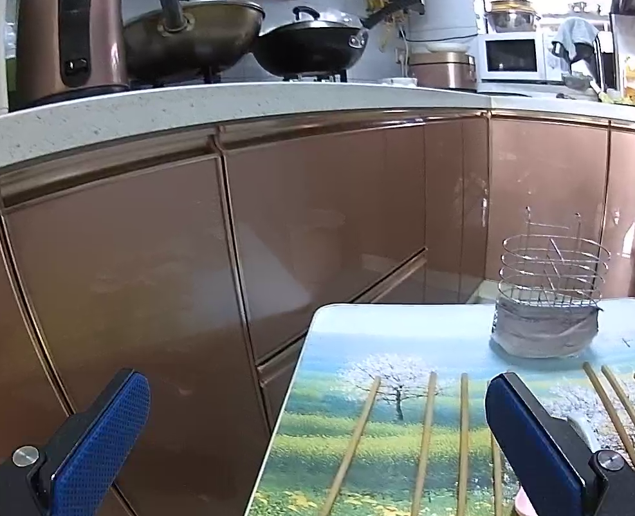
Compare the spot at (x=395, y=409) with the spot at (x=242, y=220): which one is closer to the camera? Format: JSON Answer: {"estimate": "spot at (x=395, y=409)"}
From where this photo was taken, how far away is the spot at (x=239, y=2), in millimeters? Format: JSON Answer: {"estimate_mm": 563}
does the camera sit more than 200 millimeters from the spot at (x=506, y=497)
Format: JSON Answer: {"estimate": true}
